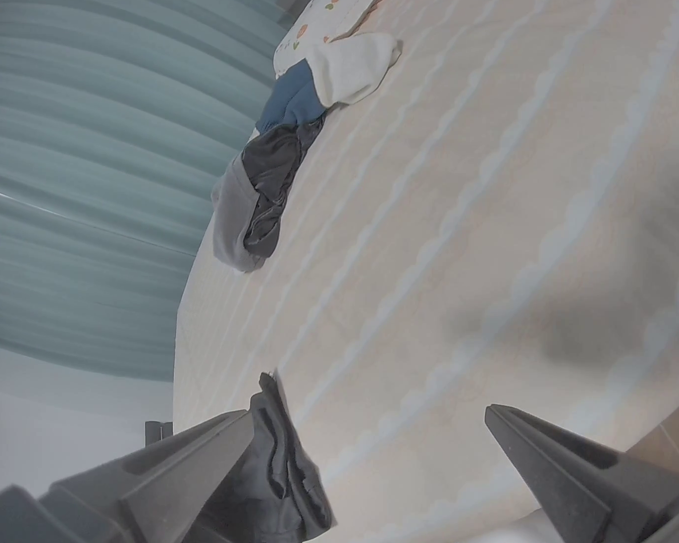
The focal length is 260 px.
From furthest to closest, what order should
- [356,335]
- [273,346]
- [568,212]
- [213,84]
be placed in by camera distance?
[213,84], [273,346], [356,335], [568,212]

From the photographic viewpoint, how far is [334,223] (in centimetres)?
31.3

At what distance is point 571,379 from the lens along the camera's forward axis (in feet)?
0.31

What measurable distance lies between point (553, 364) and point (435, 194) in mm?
155

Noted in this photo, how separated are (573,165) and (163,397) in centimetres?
311.2

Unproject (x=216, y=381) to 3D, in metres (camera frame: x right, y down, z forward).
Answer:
(-0.294, 0.254, 0.546)

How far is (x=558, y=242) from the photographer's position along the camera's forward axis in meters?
0.12

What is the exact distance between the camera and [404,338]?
0.626 feet

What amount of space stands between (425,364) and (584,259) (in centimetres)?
12.3

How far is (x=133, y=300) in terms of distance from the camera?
168.5 centimetres

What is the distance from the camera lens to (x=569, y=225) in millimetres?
115

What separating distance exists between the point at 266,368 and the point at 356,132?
362 millimetres

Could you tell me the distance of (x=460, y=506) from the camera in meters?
0.12

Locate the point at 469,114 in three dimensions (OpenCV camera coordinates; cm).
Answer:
(11.3, -14.3, 19.3)

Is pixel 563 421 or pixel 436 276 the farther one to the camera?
pixel 436 276

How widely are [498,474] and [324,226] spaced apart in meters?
0.31

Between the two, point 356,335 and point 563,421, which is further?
point 356,335

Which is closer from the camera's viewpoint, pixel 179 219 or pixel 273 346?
pixel 273 346

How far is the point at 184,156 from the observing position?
1.32m

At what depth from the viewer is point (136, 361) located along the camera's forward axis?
1996mm

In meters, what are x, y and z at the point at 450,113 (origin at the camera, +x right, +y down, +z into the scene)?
(0.104, -0.154, 0.211)

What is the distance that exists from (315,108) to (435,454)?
19.74 inches

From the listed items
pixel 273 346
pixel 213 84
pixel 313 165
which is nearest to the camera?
pixel 273 346
